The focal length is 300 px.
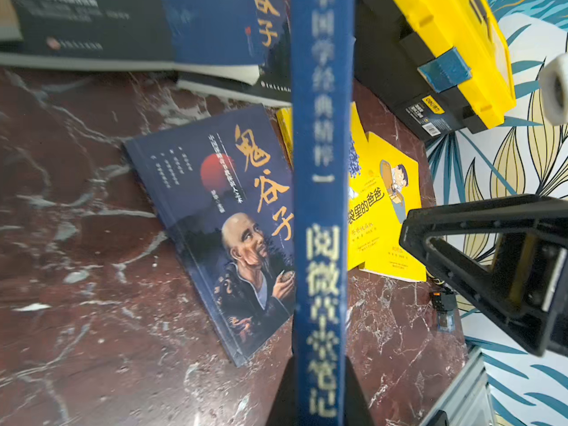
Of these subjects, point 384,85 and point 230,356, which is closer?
point 230,356

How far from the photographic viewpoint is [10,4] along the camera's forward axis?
204mm

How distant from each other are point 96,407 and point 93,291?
0.076 m

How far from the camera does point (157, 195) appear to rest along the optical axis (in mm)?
269

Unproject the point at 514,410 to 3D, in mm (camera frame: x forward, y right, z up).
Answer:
(603, 488, -391)

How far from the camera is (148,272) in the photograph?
0.269 meters

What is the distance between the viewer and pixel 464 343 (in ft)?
1.965

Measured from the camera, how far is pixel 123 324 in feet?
0.831

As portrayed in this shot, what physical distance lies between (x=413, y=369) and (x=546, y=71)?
46.0 cm

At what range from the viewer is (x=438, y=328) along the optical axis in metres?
0.544

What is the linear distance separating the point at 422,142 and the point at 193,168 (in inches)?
20.57

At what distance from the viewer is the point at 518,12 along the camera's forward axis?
1.683ft

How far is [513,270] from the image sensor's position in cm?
15.6

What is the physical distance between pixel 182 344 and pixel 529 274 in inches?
10.26

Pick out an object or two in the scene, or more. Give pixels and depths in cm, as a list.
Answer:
- navy book (322, 124): 4.7 cm

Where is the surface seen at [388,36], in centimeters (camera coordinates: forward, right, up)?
(39.6, 14.7, 23.2)

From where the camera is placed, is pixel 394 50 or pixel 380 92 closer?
pixel 394 50

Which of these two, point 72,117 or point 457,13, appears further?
point 457,13
